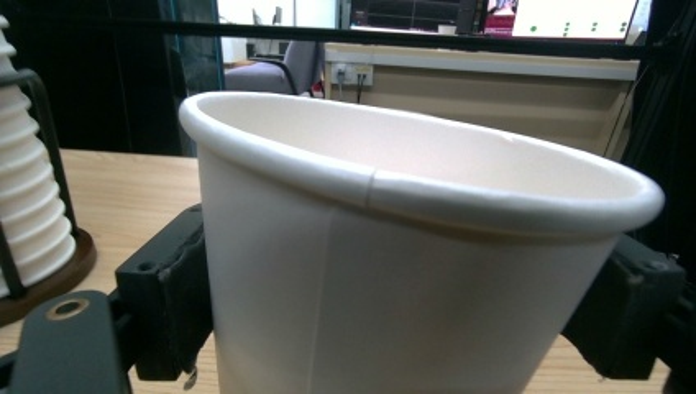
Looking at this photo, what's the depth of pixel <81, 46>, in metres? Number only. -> 1.176
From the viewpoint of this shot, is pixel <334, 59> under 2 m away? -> Yes.
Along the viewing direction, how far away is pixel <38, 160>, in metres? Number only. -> 0.211
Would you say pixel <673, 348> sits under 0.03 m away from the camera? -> No.
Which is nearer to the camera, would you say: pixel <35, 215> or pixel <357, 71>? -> pixel <35, 215>
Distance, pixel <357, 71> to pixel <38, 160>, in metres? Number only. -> 1.346
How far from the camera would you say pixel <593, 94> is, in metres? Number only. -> 1.408
